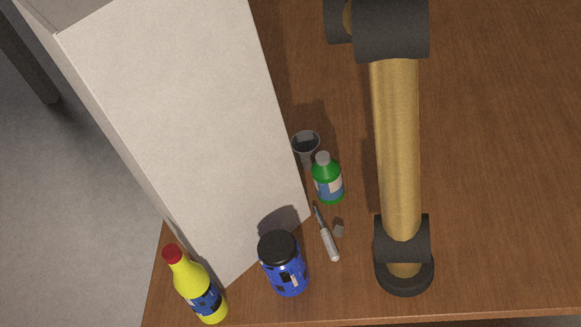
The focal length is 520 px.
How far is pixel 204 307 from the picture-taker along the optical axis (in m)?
0.95

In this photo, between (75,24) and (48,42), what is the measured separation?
0.316 ft

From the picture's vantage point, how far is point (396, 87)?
2.244ft

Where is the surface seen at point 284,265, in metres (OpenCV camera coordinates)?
(-0.011, 0.178, 0.923)

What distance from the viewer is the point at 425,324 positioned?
67.85 inches

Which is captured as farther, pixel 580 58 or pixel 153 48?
pixel 580 58

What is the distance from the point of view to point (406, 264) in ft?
3.01

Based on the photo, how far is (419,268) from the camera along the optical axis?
0.95 metres

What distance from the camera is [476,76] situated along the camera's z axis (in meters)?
1.28

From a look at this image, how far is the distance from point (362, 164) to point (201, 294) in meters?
0.47

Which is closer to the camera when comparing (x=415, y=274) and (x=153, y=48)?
(x=153, y=48)

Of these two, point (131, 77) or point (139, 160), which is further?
point (139, 160)

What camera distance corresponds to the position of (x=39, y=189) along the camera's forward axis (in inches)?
97.35

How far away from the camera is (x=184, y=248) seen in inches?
44.68

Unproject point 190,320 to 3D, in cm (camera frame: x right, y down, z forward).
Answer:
(-19.4, 30.6, 102.5)

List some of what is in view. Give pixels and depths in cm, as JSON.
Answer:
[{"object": "jar", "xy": [283, 263], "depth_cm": 91.7}, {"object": "block", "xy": [338, 231], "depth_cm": 106.5}, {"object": "bottle", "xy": [327, 178], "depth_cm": 106.3}]

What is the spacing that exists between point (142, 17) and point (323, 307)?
621 millimetres

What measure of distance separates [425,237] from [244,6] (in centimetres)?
46.4
